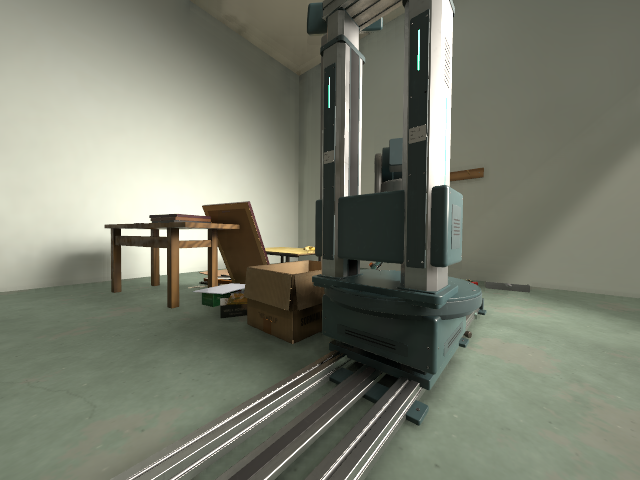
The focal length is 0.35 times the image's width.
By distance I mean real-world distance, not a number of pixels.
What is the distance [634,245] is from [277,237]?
3015mm

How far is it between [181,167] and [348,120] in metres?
2.166

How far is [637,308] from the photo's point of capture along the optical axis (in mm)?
1288

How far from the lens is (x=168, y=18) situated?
7.201 ft

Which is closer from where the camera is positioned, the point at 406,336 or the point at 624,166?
the point at 406,336

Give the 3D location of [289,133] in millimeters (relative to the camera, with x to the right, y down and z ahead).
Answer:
(-414, -1444, 3308)

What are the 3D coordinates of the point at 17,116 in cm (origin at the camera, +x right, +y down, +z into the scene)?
(-194.2, -79.3, 156.5)

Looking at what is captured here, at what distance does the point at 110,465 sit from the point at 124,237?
1.417 m

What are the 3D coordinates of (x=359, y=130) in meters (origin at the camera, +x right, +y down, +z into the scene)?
(0.116, -0.321, 0.715)

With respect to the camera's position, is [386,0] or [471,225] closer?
[386,0]

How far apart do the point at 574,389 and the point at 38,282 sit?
273.7 cm

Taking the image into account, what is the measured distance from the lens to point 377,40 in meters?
2.631

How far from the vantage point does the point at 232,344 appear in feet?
2.727

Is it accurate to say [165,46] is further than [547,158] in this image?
Yes

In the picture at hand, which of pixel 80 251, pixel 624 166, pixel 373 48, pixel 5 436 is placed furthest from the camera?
pixel 373 48

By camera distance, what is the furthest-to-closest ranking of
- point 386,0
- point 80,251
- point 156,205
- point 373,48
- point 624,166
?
point 373,48 > point 156,205 > point 80,251 > point 624,166 > point 386,0

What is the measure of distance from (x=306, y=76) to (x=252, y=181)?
1714 millimetres

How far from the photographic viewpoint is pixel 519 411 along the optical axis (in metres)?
0.524

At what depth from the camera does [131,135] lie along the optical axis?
6.596 ft

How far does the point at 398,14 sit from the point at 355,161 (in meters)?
2.780

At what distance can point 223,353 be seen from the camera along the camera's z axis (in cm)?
76.8

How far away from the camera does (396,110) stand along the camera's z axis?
2501 millimetres

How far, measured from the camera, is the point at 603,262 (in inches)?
62.83
